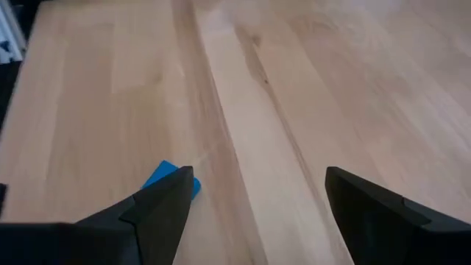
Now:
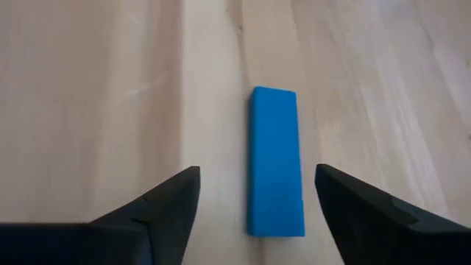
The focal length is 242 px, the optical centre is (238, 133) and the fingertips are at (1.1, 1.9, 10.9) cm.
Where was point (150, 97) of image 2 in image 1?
[210, 162]
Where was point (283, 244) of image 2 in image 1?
out of view
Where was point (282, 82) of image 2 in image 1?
[320, 117]
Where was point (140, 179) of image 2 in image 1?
[222, 238]
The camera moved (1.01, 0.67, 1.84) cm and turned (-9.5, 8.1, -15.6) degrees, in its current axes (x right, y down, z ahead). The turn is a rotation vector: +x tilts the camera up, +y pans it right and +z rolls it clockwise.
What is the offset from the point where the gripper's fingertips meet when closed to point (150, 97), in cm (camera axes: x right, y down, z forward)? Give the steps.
In image 1: (210, 162)
Lens distortion: small
Corrected for the turn = (210, 162) rotated by (9.5, -8.1, 15.6) degrees = (174, 109)
Parallax in x = 174 − 150 = 24 px
Pixels from centre = 174 − 238 = -64 px
Depth = (focal length × move right − pixels from centre × move ahead) / parallax = (242 × 1.01 − (-64) × 1.84) / 24 = (244.42 − (-117.76)) / 24 = 362.18 / 24 = 15.1 cm
Right of the camera = (x − centre x) × depth / focal length = (150 − 238) × 15.1 / 242 = -5.5 cm
Down from the camera = (y − centre y) × depth / focal length = (97 − 133) × 15.1 / 242 = -2.2 cm
From the fingertips = (right, down, depth) − fingertips = (-5.5, -2.2, 15.1) − (1.1, 1.9, 10.9) = (-6.6, -4.1, 4.2) cm
Between the fingers? no
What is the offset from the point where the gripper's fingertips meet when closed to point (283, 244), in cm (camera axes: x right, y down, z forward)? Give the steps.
In image 1: out of view, so can't triangulate
Estimated depth ≈ 13.8 cm
Right of the camera = (x − centre x) × depth / focal length = (283 − 238) × 13.8 / 242 = 2.6 cm
Down from the camera = (y − centre y) × depth / focal length = (244 − 133) × 13.8 / 242 = 6.3 cm
From the fingertips = (right, down, depth) − fingertips = (2.6, 6.3, 13.8) − (1.1, 1.9, 10.9) = (1.5, 4.4, 2.9) cm
Between the fingers? no
